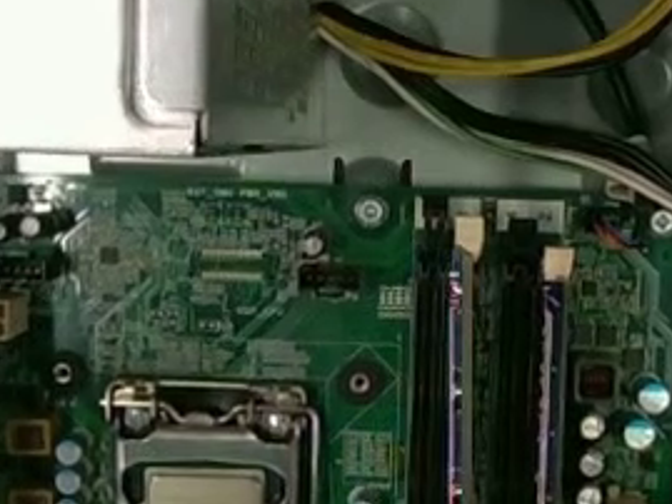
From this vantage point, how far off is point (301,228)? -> Close to 24.8 cm.
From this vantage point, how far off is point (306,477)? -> Close to 25.0 cm.
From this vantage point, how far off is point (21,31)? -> Close to 10.5 cm.
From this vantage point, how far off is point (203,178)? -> Close to 25.0 cm.
